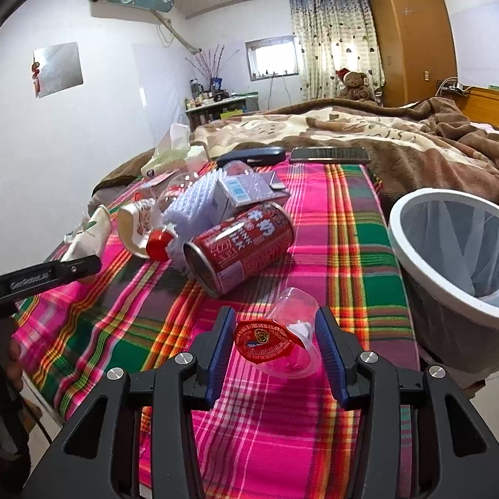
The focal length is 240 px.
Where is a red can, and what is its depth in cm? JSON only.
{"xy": [232, 251], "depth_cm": 16.6}
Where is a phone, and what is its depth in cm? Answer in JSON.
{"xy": [313, 154], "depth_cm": 43.0}
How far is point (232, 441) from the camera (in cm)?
9.9
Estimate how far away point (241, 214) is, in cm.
19.1
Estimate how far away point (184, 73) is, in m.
1.914
